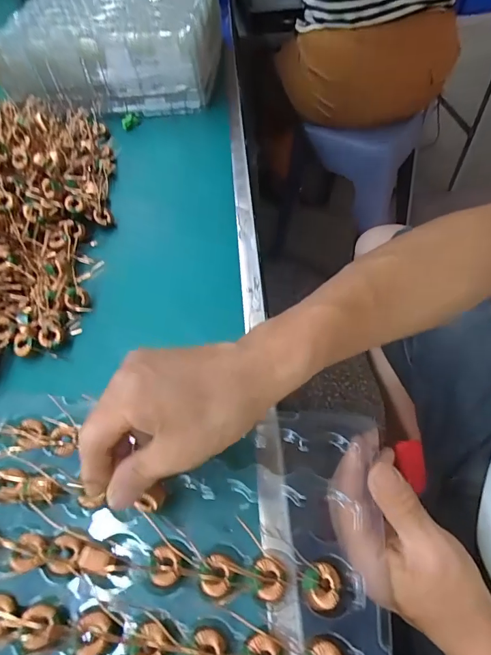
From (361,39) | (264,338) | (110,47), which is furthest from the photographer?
(361,39)

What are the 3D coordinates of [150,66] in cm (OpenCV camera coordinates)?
(-12.6, -34.7, 54.1)

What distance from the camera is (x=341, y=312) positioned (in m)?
0.250

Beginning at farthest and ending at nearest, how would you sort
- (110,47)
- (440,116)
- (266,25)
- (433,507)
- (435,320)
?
1. (440,116)
2. (266,25)
3. (110,47)
4. (433,507)
5. (435,320)

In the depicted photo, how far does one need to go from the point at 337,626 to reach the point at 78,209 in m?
0.436

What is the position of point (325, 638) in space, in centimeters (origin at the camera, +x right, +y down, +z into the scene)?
(4.3, 16.8, 20.3)

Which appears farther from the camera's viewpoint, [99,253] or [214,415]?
[99,253]

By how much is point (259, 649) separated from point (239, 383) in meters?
0.141

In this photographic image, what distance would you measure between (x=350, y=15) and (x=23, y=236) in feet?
2.632

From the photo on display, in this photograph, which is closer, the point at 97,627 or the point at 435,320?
the point at 97,627

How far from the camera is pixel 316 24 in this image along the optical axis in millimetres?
854

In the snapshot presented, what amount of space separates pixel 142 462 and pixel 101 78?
54.9 centimetres

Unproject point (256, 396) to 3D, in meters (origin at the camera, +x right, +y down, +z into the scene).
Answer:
(0.006, 0.041, 0.225)

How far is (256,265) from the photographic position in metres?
0.390

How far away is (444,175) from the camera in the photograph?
1.614m

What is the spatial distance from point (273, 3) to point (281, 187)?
50.3 cm

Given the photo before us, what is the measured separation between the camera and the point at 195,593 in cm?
22.4

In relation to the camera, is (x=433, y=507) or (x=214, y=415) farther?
(x=433, y=507)

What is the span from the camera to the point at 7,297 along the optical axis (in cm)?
37.5

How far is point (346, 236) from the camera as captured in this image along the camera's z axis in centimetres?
129.1

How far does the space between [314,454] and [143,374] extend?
0.136 meters

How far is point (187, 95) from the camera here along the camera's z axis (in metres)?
0.569

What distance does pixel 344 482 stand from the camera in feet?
0.806
